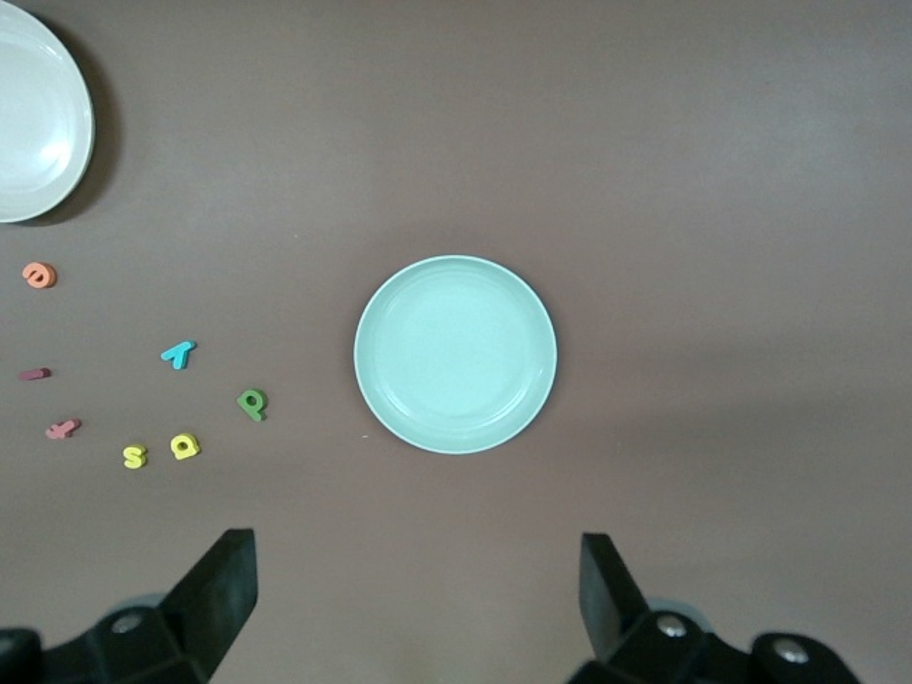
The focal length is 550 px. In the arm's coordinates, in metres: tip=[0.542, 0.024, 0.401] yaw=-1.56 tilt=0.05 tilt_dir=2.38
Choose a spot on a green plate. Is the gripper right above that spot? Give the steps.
Green plate: pixel (456, 354)
Going straight down, the gripper lands at: (458, 343)
Error right in the picture ~ -0.002 m
Error up in the picture ~ -0.011 m
Picture right, in the arm's axes = (cos(yaw), sin(yaw)) = (cos(-1.56), sin(-1.56)) = (0.011, -1.000)
Picture up, in the arm's axes = (-sin(yaw), cos(yaw)) = (1.000, 0.011)
Move = error right * picture right + error up * picture up = -0.002 * (0.011, -1.000) + (-0.011) * (1.000, 0.011) = (-0.011, 0.002) m
Target = tip + move = (0.542, 0.024) + (-0.011, 0.002) = (0.531, 0.026) m
Distance to move = sqrt((-0.011)**2 + 0.002**2) = 0.011 m
Lined up (within 0.02 m)? 0.011 < 0.02, so yes
